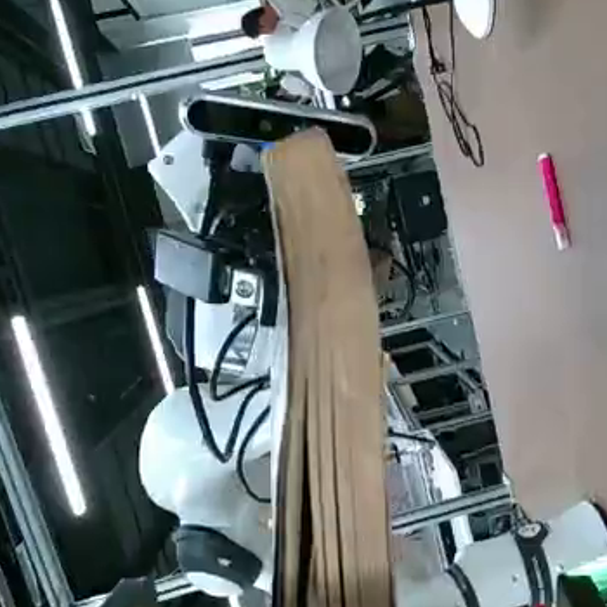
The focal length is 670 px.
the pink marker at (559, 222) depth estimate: 91.6 cm
